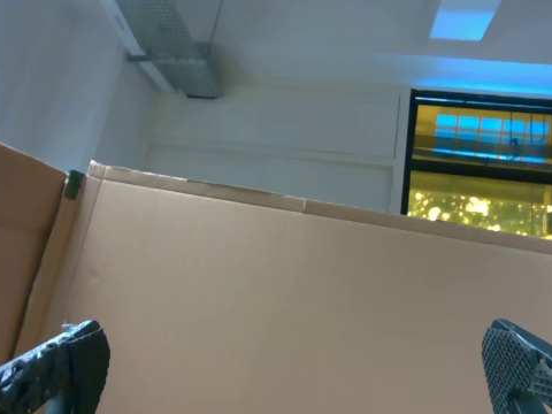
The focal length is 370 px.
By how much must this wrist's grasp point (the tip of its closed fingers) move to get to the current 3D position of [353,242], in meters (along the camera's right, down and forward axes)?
(0.161, 0.041, 0.693)

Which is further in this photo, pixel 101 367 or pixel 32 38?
pixel 32 38

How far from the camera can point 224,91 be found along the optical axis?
2844mm

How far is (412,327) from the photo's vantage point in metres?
0.74

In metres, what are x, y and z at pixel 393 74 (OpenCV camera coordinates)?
(0.821, -0.923, 2.540)

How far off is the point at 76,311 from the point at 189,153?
81.18 inches

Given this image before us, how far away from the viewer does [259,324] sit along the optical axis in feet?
2.56

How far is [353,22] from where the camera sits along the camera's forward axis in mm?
2378

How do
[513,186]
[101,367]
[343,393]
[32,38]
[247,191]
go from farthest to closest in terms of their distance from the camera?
[513,186]
[32,38]
[247,191]
[343,393]
[101,367]

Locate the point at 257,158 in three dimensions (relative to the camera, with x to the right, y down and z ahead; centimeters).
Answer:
(-13.1, -35.0, 269.4)

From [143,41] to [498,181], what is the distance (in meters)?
2.53

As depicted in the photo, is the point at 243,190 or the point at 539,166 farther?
the point at 539,166

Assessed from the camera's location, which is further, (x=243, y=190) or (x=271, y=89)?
(x=271, y=89)

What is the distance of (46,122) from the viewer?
7.798 feet

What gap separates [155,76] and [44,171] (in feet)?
7.17

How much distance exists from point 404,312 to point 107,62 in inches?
94.19

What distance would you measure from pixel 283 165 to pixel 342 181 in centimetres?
42.9

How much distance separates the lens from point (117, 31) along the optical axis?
234.0 centimetres

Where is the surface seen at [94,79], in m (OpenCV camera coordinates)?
(-1.124, -0.792, 2.389)

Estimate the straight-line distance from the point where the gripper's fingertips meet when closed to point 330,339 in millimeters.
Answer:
710

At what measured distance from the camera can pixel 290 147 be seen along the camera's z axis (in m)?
2.67

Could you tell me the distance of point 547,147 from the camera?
243.7 cm

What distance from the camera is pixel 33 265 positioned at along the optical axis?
0.77 m

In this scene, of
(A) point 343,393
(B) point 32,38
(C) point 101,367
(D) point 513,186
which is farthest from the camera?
(D) point 513,186

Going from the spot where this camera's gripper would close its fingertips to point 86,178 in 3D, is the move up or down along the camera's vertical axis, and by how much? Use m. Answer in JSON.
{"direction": "up", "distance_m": 0.099}

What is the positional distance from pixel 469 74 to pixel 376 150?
77.8cm

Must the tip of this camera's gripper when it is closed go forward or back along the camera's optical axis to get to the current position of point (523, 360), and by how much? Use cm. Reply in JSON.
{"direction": "back", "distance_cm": 1.9}
